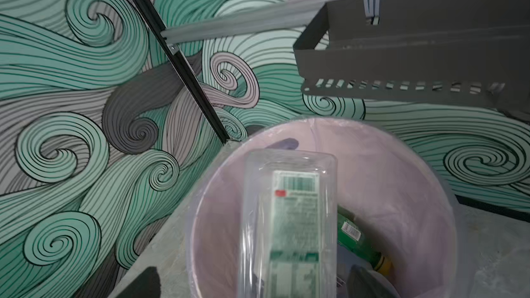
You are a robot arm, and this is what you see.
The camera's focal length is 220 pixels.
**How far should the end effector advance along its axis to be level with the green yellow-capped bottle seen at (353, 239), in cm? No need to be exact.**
20

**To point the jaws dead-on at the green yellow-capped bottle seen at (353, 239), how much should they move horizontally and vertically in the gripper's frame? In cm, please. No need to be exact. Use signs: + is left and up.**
-17, -19

